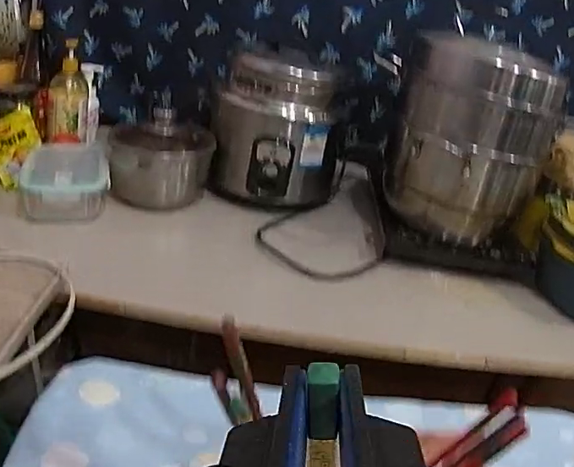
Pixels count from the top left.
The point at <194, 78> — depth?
111.1 cm.
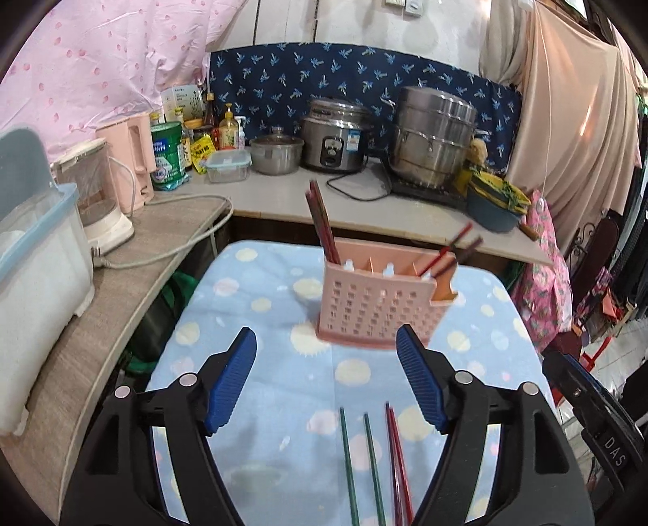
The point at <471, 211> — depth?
72.5 cm.
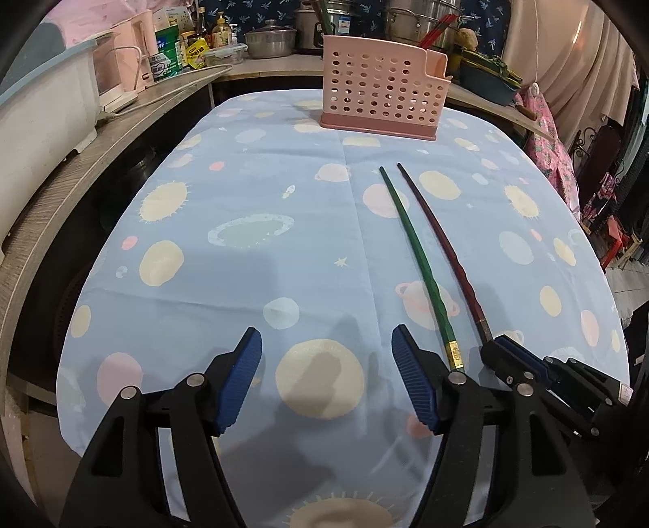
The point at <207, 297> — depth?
16.9 cm.
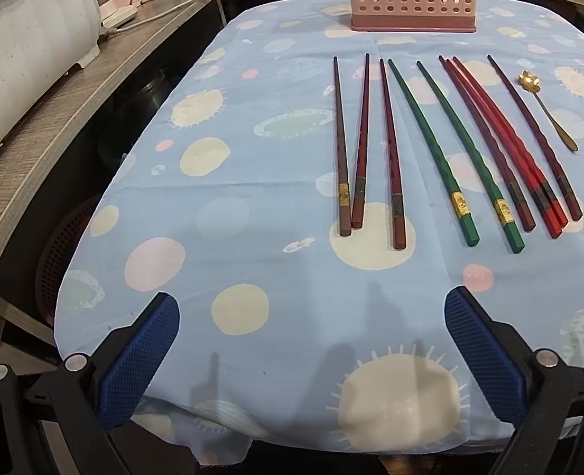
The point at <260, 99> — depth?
31.0 cm.
